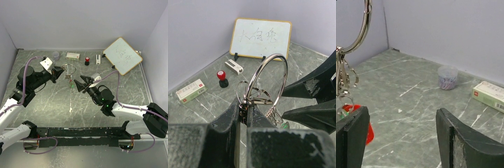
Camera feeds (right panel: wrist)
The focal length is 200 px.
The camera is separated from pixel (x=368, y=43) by 84 cm.
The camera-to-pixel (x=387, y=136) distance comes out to 48 cm.
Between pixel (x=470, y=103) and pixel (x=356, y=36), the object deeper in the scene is pixel (x=356, y=36).
